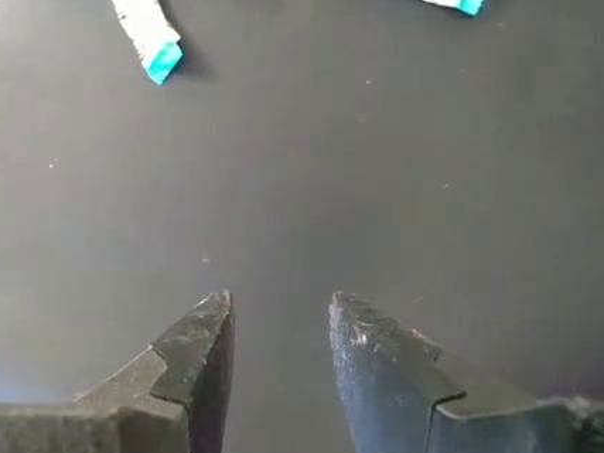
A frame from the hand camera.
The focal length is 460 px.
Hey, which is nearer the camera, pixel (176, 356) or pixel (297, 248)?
Pixel (176, 356).

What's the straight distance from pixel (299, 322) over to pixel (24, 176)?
About 8.8 inches.

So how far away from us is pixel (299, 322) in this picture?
About 11.8 inches.

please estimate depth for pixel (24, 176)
About 12.3 inches.

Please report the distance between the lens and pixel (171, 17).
About 11.9 inches.

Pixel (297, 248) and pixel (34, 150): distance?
About 8.0 inches.

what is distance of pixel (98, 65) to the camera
About 12.1 inches.

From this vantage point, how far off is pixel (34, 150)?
About 12.3 inches.

